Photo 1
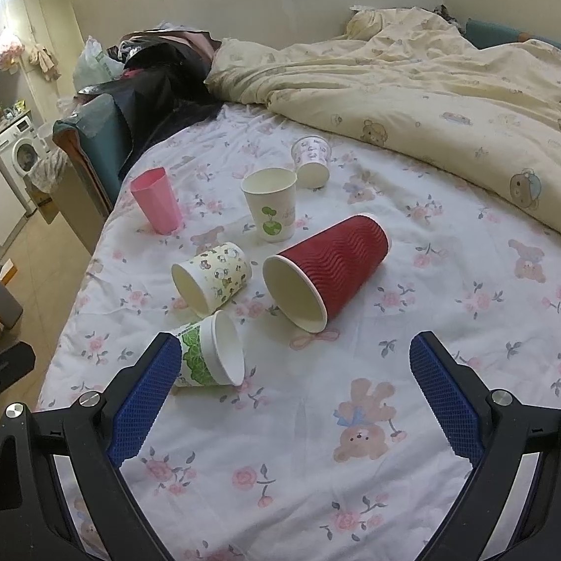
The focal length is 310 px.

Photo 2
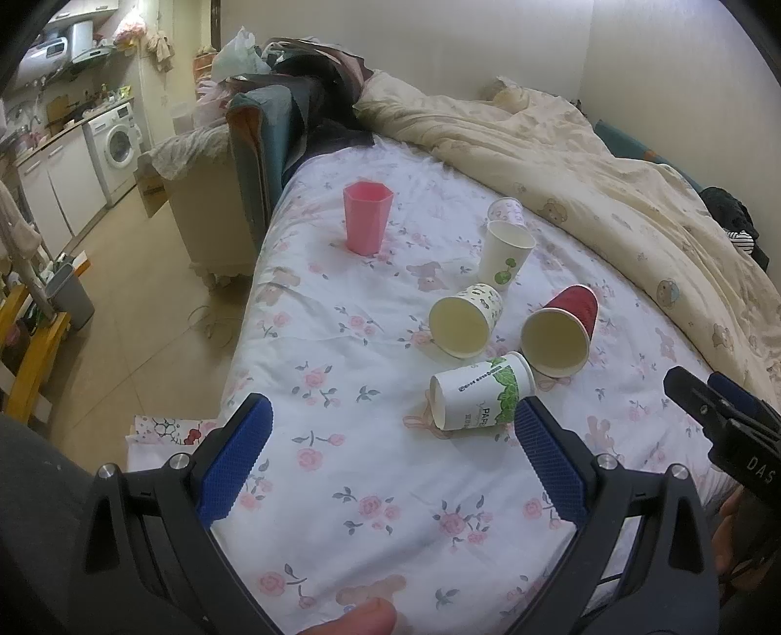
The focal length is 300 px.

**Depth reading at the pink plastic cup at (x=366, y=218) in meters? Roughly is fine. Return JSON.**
{"value_m": 0.38}

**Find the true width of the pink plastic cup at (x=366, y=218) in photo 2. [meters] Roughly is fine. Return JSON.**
{"value_m": 0.06}

